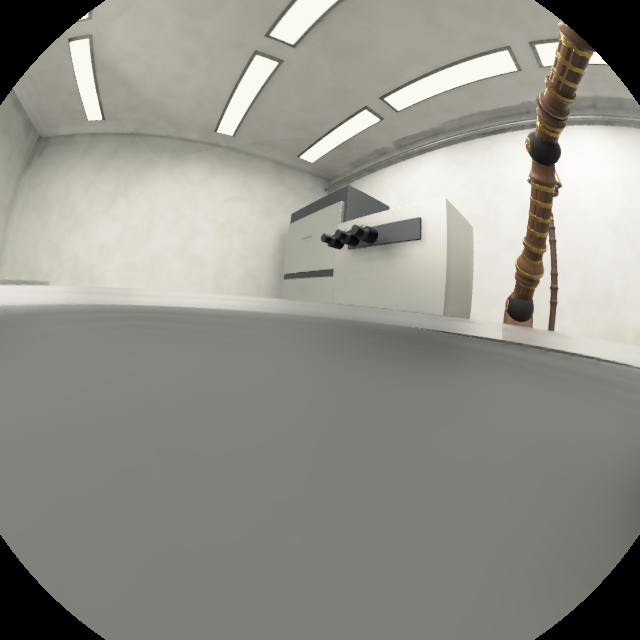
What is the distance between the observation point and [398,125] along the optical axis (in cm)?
208.6

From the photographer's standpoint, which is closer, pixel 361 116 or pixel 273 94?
pixel 273 94

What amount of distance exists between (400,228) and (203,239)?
9.867 ft

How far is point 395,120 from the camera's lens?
78.88 inches

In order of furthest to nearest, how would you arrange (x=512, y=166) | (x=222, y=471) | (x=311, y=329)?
(x=512, y=166)
(x=311, y=329)
(x=222, y=471)

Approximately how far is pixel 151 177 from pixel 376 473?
12.637ft

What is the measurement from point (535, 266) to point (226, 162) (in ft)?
12.81

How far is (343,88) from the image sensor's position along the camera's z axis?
5.241 feet

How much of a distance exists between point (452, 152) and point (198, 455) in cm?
323.1

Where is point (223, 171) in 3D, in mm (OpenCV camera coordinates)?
(-1480, -2278, 2842)

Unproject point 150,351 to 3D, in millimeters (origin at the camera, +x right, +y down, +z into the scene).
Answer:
(-195, 36, 216)

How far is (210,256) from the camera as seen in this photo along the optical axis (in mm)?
2982

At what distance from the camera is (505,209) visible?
1575 millimetres

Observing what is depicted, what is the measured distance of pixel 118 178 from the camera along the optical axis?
6.344ft

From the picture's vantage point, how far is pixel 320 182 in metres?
3.85

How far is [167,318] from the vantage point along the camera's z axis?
0.50 metres

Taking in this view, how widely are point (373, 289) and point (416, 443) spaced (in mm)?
782

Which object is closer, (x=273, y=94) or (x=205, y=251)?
(x=273, y=94)

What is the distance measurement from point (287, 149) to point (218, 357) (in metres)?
3.83

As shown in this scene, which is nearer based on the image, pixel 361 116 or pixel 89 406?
pixel 89 406

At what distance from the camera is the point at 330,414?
0.14 m

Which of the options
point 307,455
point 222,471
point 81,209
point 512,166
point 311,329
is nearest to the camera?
point 222,471

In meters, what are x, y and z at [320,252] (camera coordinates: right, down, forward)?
(0.006, -0.752, 2.512)
